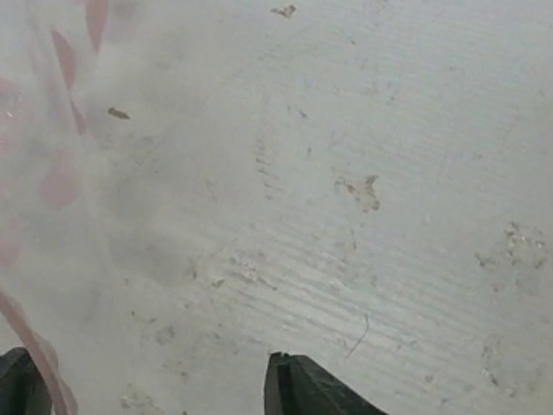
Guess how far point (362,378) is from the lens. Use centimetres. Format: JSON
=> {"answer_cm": 29.0}
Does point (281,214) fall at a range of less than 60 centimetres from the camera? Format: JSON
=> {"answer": true}
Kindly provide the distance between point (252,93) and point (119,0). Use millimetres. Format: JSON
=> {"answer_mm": 91}
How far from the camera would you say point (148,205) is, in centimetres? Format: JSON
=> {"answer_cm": 32.7}
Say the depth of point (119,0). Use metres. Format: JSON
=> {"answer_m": 0.362}
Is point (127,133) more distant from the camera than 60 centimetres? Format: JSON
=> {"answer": false}
